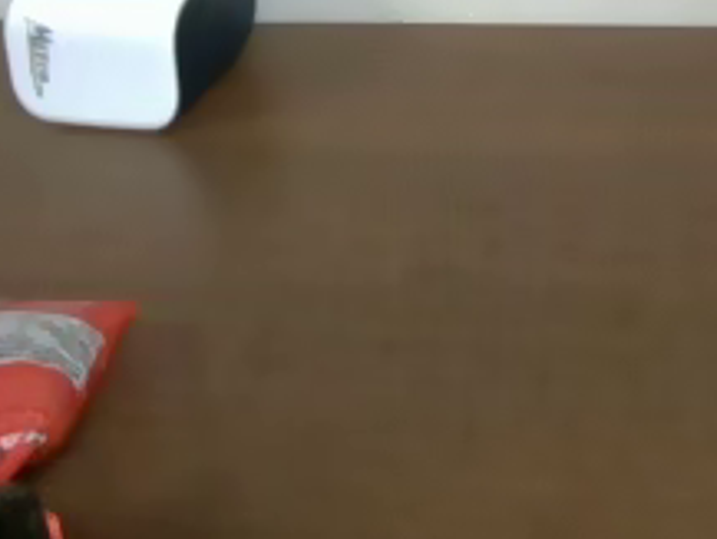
what depth is the point at (209,299) at
1: 72.5 centimetres
2: 42.6 centimetres
3: 25.1 centimetres
4: 123.3 centimetres
Answer:
2: 42.6 centimetres
which is deeper the point at (147,100) or the point at (434,507)
1: the point at (147,100)
2: the point at (434,507)
Answer:
1: the point at (147,100)
What is the depth value of the point at (275,487)?
1: 17.1 centimetres
2: 34.1 centimetres
3: 24.1 centimetres
Answer:
2: 34.1 centimetres
The point at (434,507) to the point at (97,362), how far?
1: 67.3 centimetres
2: 11.8 centimetres
3: 21.0 centimetres
4: 37.6 centimetres
Answer:
2: 11.8 centimetres
Is the point at (315,196) nearer to the point the photo was taken from than the point at (97,362)?
1: Yes
2: No
Answer:
2: No
Can you tell how far the point at (679,332) is from the camera?
1: 37.1 centimetres
2: 137.1 centimetres
3: 71.3 centimetres
4: 19.3 centimetres
Answer:
1: 37.1 centimetres
